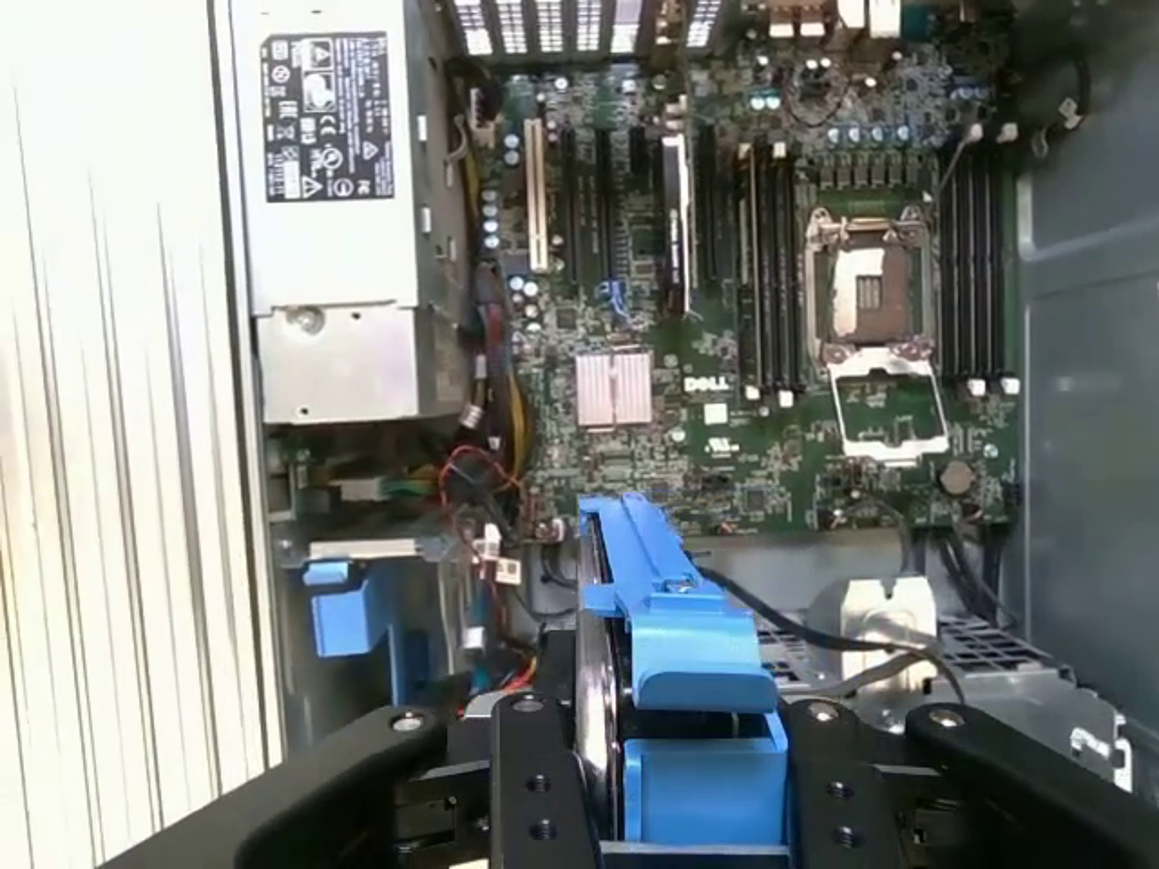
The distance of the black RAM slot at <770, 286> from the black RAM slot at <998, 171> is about 0.16 meters.
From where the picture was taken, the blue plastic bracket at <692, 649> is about 0.09 meters away.
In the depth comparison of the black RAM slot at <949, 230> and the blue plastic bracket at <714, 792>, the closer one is the blue plastic bracket.
